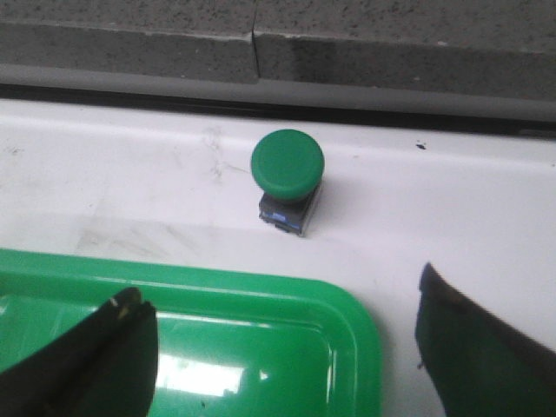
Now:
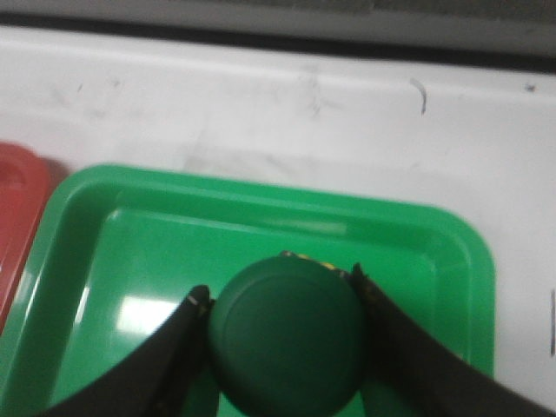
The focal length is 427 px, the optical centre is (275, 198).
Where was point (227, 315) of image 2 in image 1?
moved
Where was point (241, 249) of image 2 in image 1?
hidden
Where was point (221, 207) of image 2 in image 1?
[109, 289]
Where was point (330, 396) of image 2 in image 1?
moved
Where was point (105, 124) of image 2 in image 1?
out of view
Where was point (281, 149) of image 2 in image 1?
[181, 218]
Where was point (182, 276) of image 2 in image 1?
hidden
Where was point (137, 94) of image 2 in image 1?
[34, 164]
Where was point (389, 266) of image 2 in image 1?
[289, 340]
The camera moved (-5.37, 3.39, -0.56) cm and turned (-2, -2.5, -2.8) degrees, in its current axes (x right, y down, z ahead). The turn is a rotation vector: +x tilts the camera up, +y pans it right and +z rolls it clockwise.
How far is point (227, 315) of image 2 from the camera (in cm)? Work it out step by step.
Same point in image 1: it moved, so can't triangulate
Depth ≈ 9.9 cm
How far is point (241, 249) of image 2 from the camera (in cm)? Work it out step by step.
Same point in image 1: hidden, so can't triangulate
Depth ≈ 27.0 cm
